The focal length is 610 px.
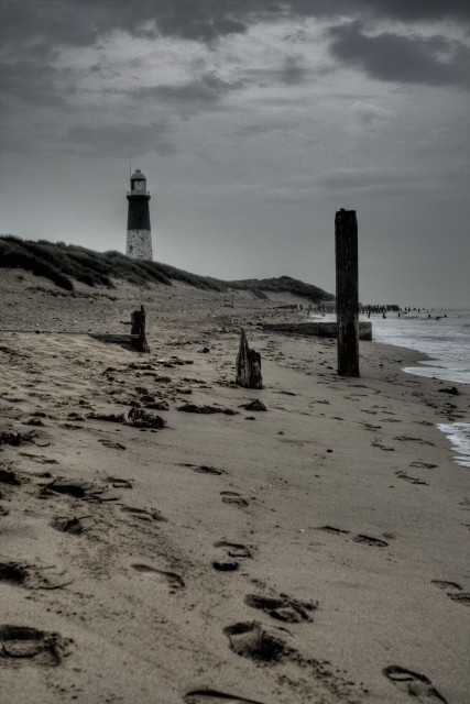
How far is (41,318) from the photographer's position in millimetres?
12688

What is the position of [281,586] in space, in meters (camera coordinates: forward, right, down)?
(2.25, 0.17, 0.87)

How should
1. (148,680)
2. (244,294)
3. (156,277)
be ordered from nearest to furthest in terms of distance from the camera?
(148,680)
(156,277)
(244,294)

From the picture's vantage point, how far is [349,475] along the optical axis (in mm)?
3910

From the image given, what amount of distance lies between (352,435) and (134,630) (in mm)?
3602

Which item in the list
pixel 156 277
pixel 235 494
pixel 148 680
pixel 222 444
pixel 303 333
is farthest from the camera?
pixel 156 277

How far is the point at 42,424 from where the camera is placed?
13.3ft

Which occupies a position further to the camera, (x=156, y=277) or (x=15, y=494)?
(x=156, y=277)

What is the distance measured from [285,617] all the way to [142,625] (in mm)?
490

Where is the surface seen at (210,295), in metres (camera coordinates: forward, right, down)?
(34.78, -1.38, -3.23)

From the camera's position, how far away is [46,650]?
167 centimetres

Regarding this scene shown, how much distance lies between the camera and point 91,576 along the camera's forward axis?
2094 millimetres

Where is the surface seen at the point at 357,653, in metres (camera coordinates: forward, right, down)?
(1.86, 0.37, 0.92)

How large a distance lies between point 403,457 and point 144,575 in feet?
9.34

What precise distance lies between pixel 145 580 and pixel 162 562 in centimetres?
17

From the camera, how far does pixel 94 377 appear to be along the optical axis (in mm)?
6305

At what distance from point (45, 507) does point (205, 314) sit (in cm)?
1757

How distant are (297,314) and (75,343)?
21.6 metres

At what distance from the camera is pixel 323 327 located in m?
15.8

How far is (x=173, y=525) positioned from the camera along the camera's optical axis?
270 centimetres

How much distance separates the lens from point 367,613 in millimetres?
2111

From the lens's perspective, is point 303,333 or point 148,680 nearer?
point 148,680
